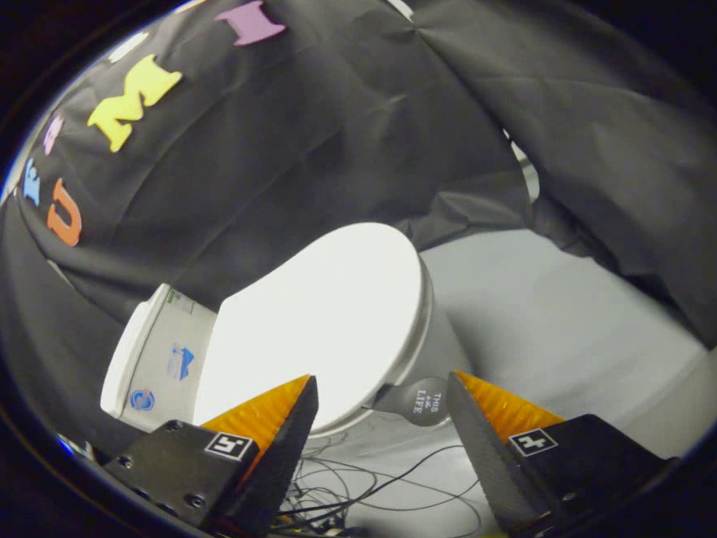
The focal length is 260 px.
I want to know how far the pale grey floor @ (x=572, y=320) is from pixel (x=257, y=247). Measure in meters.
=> around 1.083m
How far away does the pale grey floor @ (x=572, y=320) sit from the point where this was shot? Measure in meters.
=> around 0.440m
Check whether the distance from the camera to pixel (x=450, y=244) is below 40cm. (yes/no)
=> no
